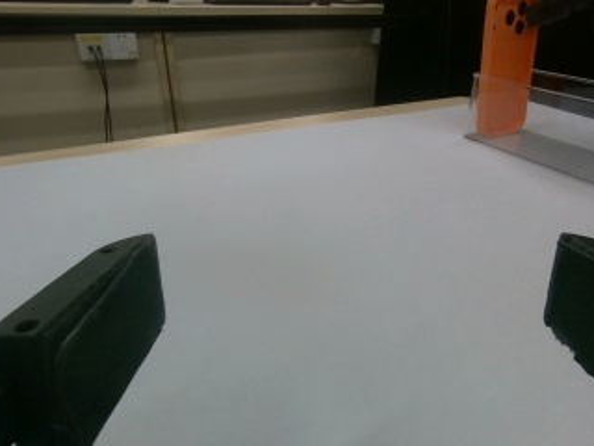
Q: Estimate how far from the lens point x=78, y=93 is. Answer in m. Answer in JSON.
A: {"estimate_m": 1.296}
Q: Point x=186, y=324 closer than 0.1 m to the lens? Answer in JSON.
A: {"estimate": false}
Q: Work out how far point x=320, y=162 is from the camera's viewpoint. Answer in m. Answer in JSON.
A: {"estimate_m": 0.398}
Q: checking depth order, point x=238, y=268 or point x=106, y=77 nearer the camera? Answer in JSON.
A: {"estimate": "point x=238, y=268"}
